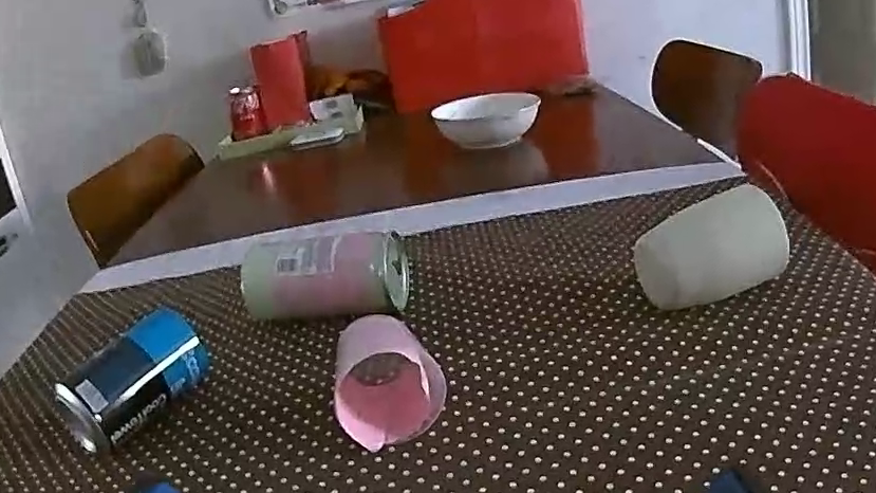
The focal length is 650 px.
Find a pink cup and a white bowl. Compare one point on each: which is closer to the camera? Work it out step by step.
Pink cup: at (387, 383), depth ≈ 41.0 cm
White bowl: at (487, 120), depth ≈ 93.9 cm
Depths: 41.0 < 93.9
Closer: pink cup
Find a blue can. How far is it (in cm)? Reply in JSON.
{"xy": [131, 379], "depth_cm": 43.3}
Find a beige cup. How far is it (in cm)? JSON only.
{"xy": [714, 251], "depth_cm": 45.6}
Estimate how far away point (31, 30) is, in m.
1.364
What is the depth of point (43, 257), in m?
1.634
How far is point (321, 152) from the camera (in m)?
1.140
